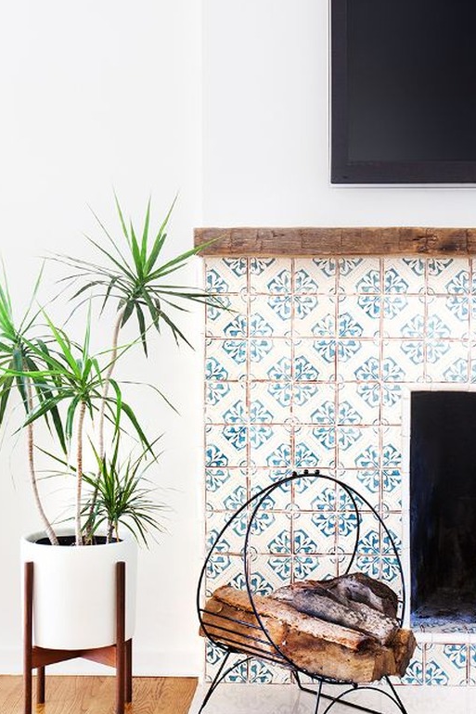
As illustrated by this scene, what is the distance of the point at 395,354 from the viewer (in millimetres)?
2417

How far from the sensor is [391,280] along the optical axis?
7.91 feet

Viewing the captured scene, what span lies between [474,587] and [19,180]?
1758 millimetres

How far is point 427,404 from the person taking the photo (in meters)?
2.54

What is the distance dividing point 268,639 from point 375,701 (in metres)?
0.46

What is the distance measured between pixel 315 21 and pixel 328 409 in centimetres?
103

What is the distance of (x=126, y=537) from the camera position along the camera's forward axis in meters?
2.49

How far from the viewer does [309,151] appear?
242 cm

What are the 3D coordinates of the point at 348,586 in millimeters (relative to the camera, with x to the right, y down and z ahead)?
(277, 575, 2295)

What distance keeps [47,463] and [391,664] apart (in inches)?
45.6

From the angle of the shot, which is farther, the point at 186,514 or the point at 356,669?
the point at 186,514

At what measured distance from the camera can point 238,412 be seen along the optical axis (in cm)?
245

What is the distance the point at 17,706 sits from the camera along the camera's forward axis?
2479 mm

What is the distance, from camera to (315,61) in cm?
241

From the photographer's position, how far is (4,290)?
2.72 m

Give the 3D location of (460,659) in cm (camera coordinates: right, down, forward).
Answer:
(58, 79, 238)

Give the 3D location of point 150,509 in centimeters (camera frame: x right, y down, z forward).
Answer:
(-25, 44, 269)

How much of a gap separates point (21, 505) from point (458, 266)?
56.4 inches

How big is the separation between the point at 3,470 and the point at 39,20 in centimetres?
131

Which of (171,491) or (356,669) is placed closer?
(356,669)
